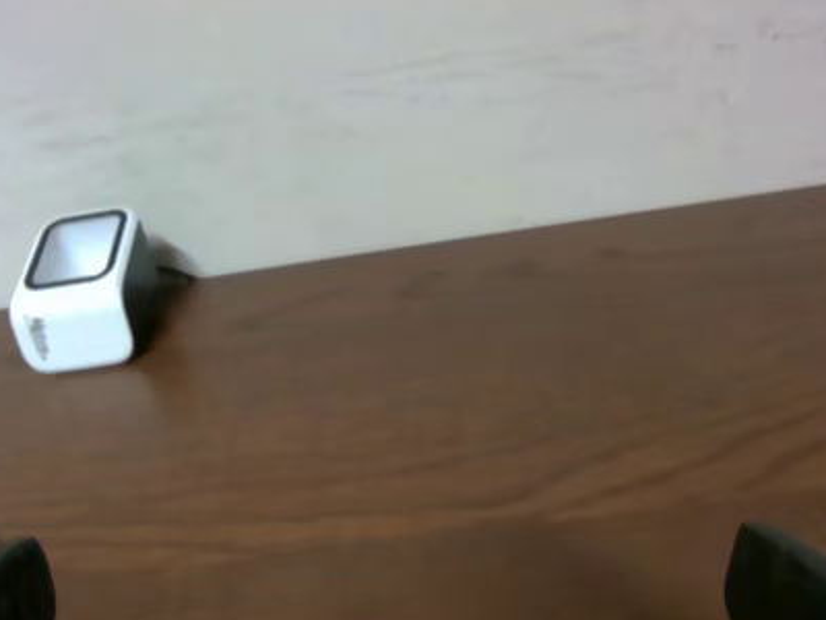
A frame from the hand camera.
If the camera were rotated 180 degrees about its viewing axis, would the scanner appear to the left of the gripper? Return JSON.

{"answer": "no"}

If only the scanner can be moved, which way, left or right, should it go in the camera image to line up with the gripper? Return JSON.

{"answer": "right"}

